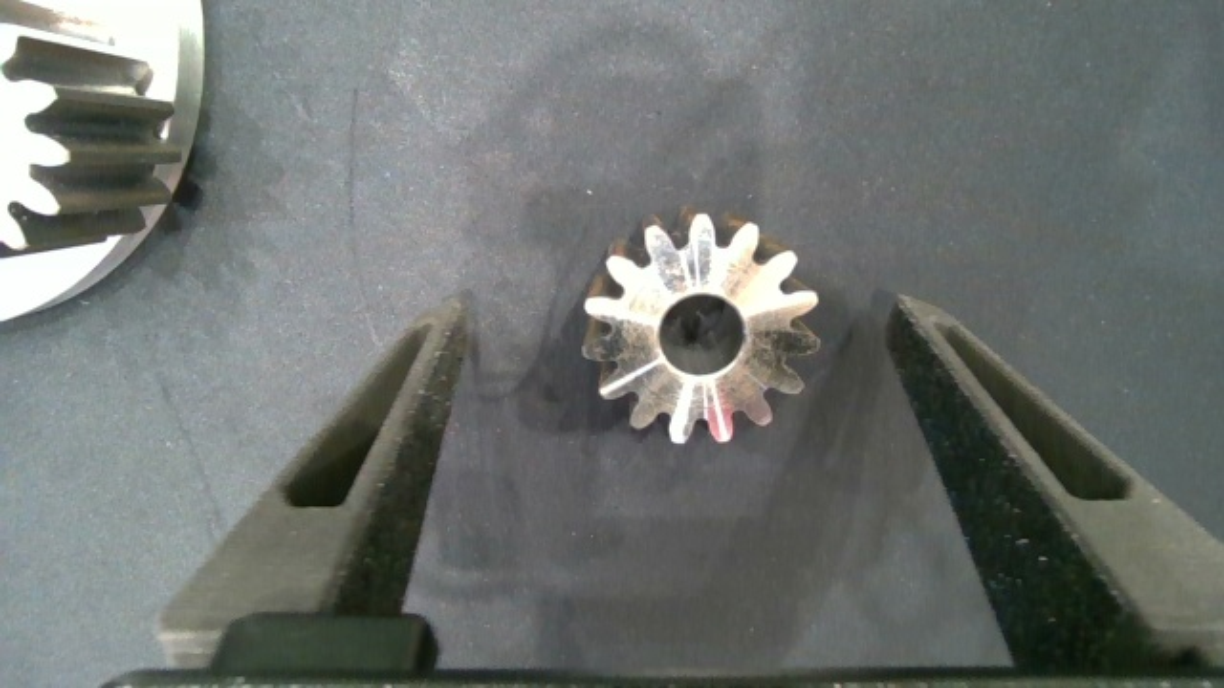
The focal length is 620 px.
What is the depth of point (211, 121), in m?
0.124
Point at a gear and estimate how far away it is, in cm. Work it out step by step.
Pixel: (695, 335)
Edges: (590, 327), (806, 327)
Span in pixels = 806 - 590 = 216 px
Actual span ≈ 3.9 cm
Distance = focal length * actual span / span in pixels = 620 * 3.9 / 216 = 11.2 cm
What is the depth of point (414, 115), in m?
0.123
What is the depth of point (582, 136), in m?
0.124
